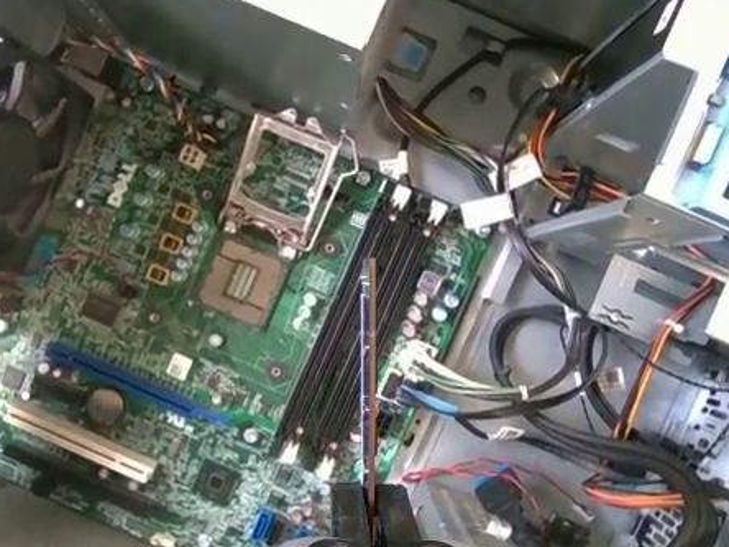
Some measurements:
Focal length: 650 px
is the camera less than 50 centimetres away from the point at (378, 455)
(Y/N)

Y.

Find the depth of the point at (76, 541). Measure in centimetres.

Approximately 33.0 centimetres.

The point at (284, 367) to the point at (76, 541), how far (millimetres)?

Approximately 145 millimetres.

